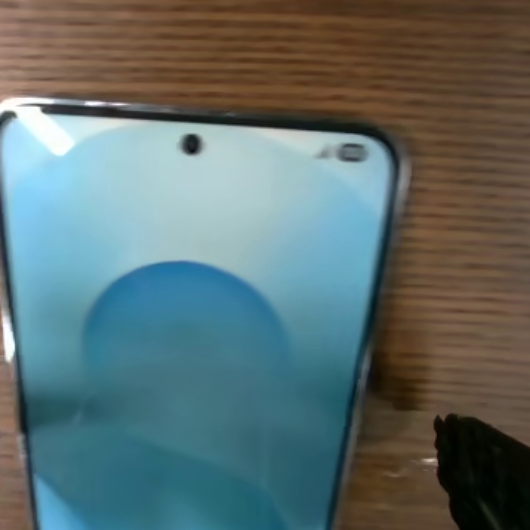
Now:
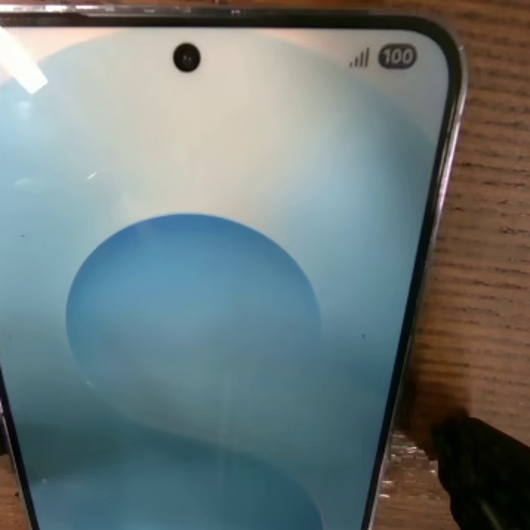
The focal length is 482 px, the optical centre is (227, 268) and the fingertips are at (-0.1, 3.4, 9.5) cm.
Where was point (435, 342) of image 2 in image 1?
[429, 364]
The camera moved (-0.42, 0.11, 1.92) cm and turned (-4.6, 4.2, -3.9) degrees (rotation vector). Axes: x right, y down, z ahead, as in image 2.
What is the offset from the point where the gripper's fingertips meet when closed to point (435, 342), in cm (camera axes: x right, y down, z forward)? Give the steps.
Match in image 1: (429, 364)
Lens distortion: small
Corrected for the turn = (429, 364) rotated by (4.6, -4.2, 3.9) degrees = (381, 334)
Parallax in x = 381 − 435 = -54 px
Pixels from centre = 381 − 227 = 154 px
Depth = (focal length × move right − pixels from centre × move ahead) ÷ parallax = (482 × (-0.42) − 154 × 1.92) ÷ (-54) = (-202.44 − 295.68) ÷ (-54) = -498.12 ÷ (-54) = 9.2 cm
Right of the camera = (x − centre x) × depth ÷ focal length = (435 − 227) × 9.2 ÷ 482 = 4.0 cm
Down from the camera = (y − centre y) × depth ÷ focal length = (342 − 268) × 9.2 ÷ 482 = 1.4 cm
From the fingertips = (right, down, depth) − fingertips = (4.0, 1.4, 9.2) − (-0.1, 3.4, 9.5) = (4.1, -2.0, -0.3) cm
If I closed now, would that point be between the fingertips? no
